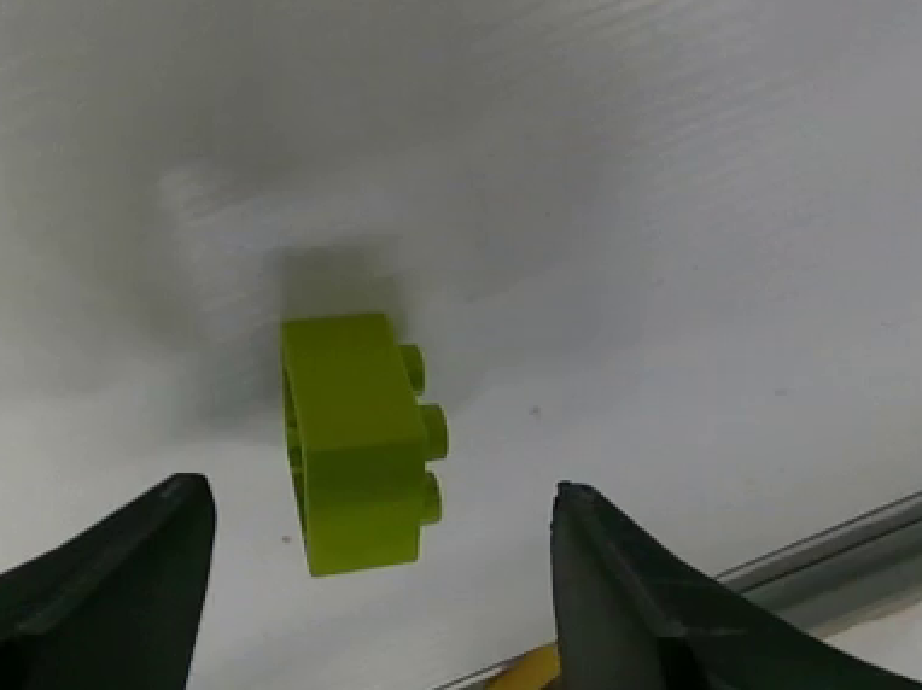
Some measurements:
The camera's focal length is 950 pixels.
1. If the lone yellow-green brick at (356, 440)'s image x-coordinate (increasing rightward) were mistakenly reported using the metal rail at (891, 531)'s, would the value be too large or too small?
too large
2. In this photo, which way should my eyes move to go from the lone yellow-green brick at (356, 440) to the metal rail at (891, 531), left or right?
right
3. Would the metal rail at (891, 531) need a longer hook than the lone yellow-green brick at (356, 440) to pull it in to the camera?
yes
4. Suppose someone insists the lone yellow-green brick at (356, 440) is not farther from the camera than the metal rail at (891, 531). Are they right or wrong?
right
